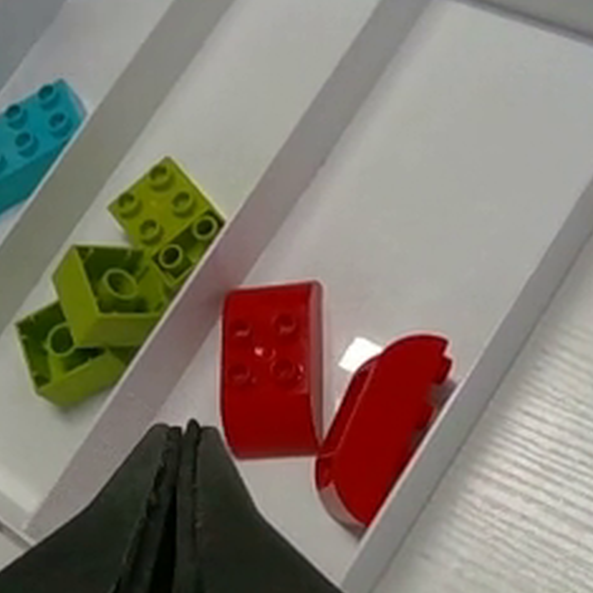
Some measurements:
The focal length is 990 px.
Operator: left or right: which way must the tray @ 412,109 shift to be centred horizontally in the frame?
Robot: left
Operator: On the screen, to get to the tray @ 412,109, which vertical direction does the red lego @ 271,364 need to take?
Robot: up
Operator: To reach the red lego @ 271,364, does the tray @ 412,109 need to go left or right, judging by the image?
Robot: left
